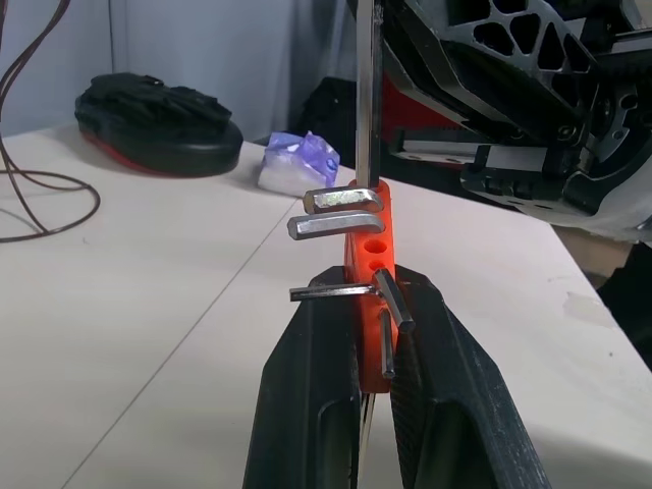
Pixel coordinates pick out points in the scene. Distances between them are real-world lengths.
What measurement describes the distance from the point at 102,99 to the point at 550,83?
557 millimetres

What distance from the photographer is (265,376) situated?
6.6 centimetres

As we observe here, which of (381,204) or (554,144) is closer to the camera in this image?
(381,204)

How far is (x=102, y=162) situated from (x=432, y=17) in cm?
53.1

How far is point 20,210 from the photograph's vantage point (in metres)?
0.37

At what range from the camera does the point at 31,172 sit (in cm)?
43.7

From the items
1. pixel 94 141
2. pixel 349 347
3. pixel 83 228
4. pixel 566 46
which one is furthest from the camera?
pixel 94 141

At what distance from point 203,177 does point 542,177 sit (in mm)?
481

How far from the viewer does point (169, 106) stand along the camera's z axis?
507 millimetres

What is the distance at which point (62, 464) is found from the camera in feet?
0.64

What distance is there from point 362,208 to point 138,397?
21.3 cm

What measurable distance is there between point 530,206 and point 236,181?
46.2cm

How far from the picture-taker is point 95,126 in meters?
0.51

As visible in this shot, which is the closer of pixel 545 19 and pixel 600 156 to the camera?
pixel 545 19

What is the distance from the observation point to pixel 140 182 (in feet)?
1.57

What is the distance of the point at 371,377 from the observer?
0.07 metres

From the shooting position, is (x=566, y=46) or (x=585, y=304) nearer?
(x=566, y=46)

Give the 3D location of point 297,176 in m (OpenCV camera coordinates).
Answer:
(-0.037, -0.095, 0.531)

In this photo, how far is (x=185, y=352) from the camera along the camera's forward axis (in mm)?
270

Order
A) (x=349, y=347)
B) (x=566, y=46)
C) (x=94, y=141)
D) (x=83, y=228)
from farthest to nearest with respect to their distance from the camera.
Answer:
(x=94, y=141) > (x=83, y=228) > (x=566, y=46) > (x=349, y=347)

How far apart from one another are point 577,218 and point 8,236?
40.9 centimetres

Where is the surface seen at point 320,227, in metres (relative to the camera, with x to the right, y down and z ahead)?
(-0.001, -0.004, 0.075)

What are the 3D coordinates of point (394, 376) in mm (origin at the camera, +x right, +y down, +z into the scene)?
(12, 23, 71)
